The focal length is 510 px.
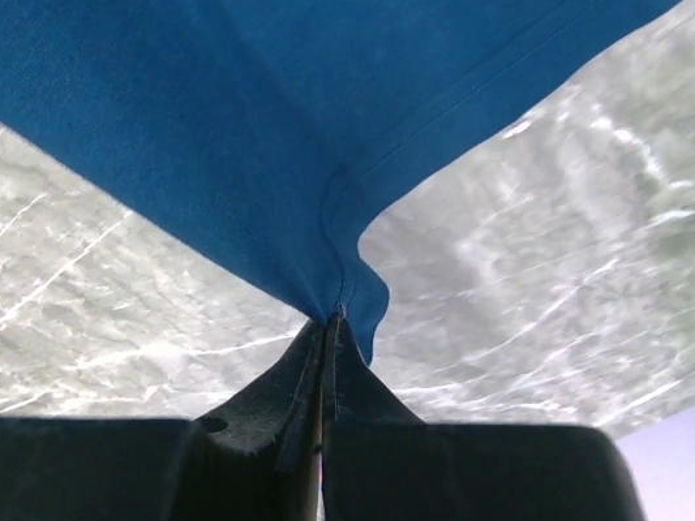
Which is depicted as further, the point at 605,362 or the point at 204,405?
the point at 605,362

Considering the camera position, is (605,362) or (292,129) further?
(605,362)

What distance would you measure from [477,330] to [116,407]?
172 mm

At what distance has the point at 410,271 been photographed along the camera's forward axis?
212mm

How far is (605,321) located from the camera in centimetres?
25.7

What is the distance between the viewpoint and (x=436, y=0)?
0.15 meters

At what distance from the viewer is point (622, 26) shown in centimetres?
16.2

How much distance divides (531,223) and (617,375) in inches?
5.52

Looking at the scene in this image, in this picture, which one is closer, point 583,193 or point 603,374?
point 583,193

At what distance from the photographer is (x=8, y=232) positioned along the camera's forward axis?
169 mm

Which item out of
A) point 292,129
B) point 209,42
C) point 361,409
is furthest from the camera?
point 292,129

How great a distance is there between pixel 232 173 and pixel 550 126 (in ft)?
0.37

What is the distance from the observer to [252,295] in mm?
205

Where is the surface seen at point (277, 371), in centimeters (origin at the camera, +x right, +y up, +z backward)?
(-1.4, -2.2, -10.2)

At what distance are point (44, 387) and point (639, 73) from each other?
26.2 centimetres

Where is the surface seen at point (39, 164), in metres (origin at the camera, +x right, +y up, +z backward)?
(-0.095, 0.030, -0.157)

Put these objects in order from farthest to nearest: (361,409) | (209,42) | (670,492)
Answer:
(670,492) > (209,42) > (361,409)

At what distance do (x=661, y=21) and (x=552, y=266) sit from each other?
0.331 ft

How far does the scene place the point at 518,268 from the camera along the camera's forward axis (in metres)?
0.22

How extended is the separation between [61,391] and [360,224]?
0.15 meters

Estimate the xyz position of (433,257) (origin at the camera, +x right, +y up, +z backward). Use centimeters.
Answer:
(3.5, 0.1, -20.9)

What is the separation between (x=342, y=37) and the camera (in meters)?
0.15

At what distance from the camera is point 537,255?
21.9 centimetres
